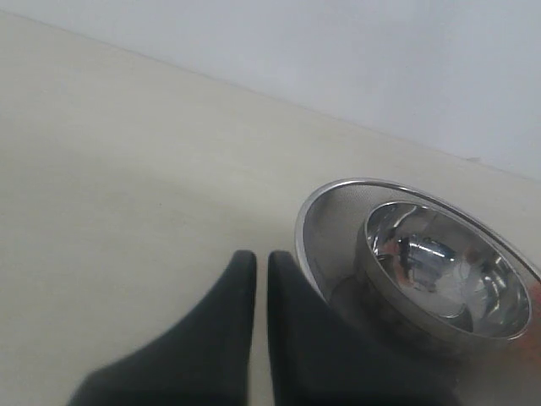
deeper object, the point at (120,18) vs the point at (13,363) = point at (120,18)
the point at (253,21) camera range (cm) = 60.8
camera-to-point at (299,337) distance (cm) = 7.2
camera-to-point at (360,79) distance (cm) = 63.8
